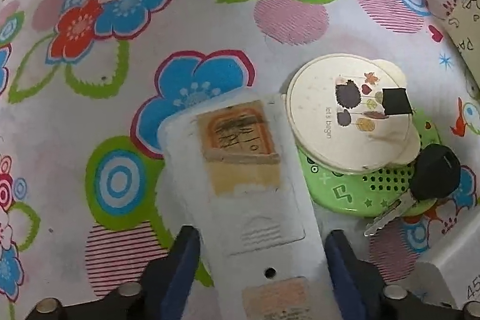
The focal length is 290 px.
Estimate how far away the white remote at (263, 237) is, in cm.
10.8
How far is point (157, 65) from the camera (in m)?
0.187
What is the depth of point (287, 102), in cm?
15.9
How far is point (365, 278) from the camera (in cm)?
8.4
